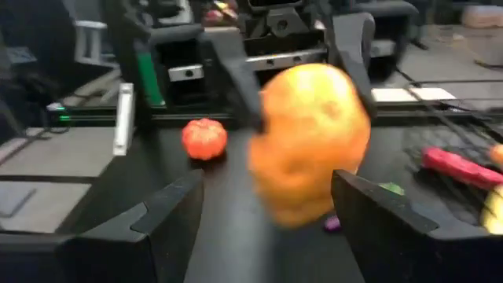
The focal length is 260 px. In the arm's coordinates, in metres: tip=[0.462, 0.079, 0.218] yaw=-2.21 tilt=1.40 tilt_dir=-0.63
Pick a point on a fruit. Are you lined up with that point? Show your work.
Fruit: at (310, 149)
Where the gripper would land if lowered vertically: below the picture
Gap right in the picture ≈ 0.017 m
Gap up in the picture ≈ 0.009 m
Picture right, in the arm's axes = (cos(yaw), sin(yaw)) = (cos(-2.21), sin(-2.21)) = (-0.597, -0.803)
Picture up, in the arm's axes = (-sin(yaw), cos(yaw)) = (0.803, -0.597)
Move = gap right · picture right + gap up · picture up = 0.017 · (-0.597, -0.803) + 0.009 · (0.803, -0.597) = (-0.003, -0.019) m
New position = tip + move = (0.462, 0.079) + (-0.003, -0.019) = (0.459, 0.060) m
Distance to move = √((-0.003)² + (-0.019)²) = 0.019 m
Lined up (within 0.02 m)? 0.019 < 0.02, so yes
